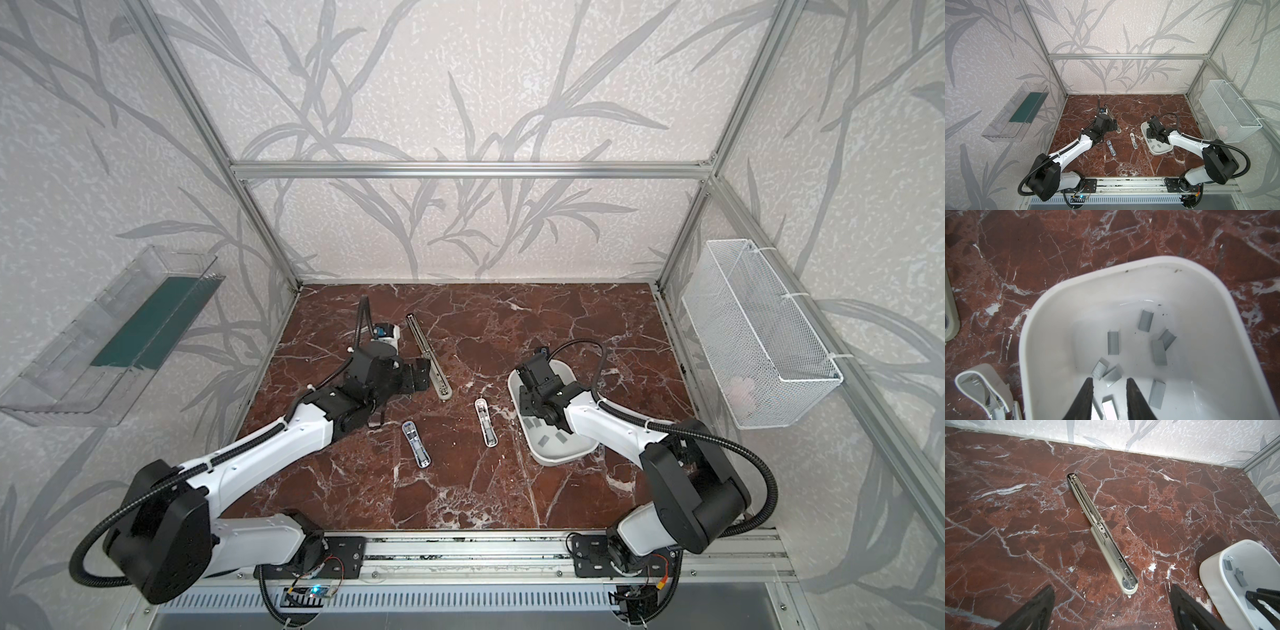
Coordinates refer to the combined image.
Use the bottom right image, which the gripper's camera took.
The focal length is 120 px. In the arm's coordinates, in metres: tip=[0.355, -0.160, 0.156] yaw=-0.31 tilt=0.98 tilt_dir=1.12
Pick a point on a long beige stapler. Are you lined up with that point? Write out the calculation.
Long beige stapler: at (1100, 536)
Spot straight below the gripper: (1094, 593)
Offset right in the image ≈ 0.005 m
Offset up in the image ≈ 0.096 m
Image right, in the arm's axes = (cos(yaw), sin(yaw)) = (cos(-0.31), sin(-0.31)) = (0.952, -0.305)
Image up, in the arm's axes = (-sin(yaw), cos(yaw)) = (0.305, 0.952)
Move = offset right × image right + offset up × image up = 0.005 × (0.952, -0.305) + 0.096 × (0.305, 0.952) = (0.034, 0.090) m
Target = tip + move = (0.355, -0.160) + (0.034, 0.090) = (0.389, -0.070) m
Distance to move = √(0.034² + 0.090²) = 0.096 m
Lined up (within 0.02 m)? 0.096 ≥ 0.02, so no
